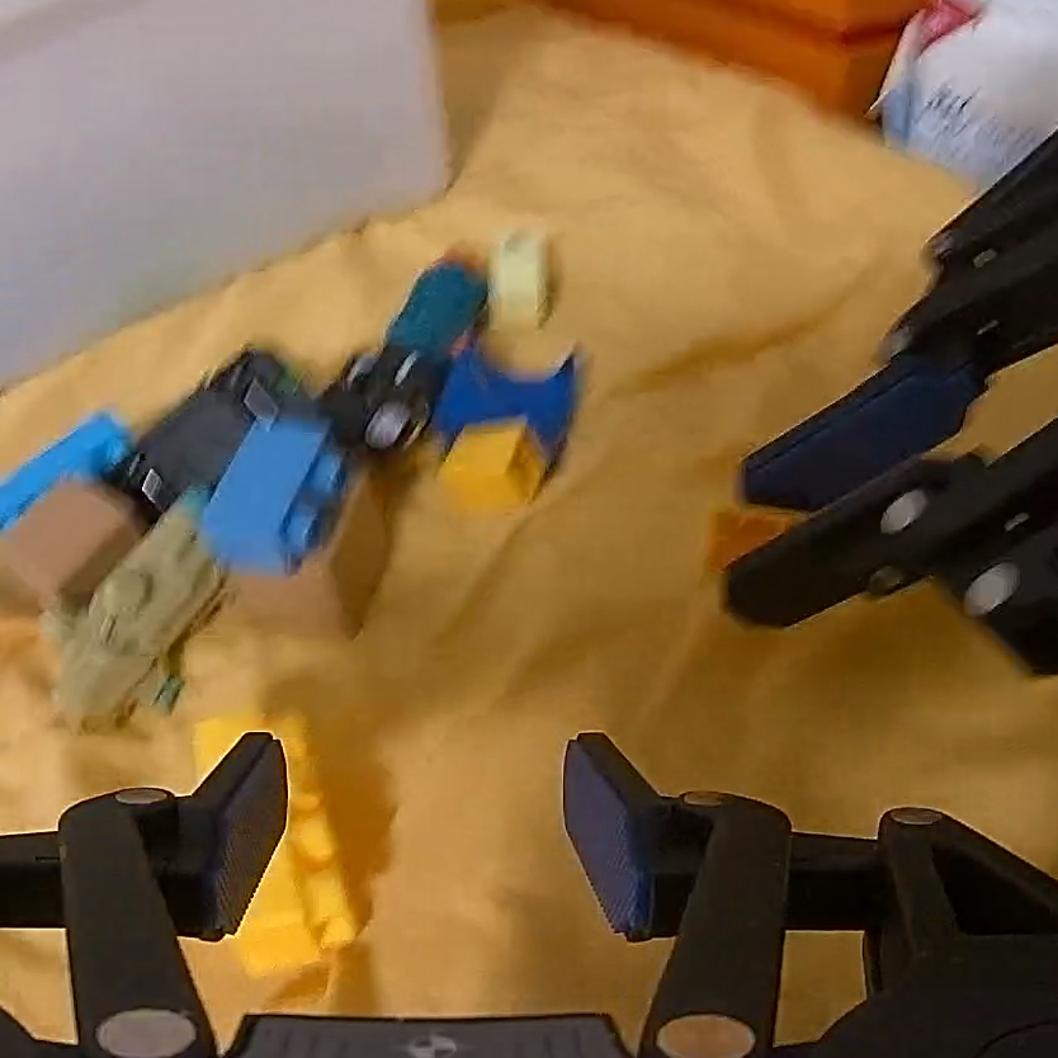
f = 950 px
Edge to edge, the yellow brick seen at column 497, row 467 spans 2.8cm.
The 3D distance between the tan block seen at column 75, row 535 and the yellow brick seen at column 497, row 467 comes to 10.8cm.
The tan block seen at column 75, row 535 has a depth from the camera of 22.9cm.
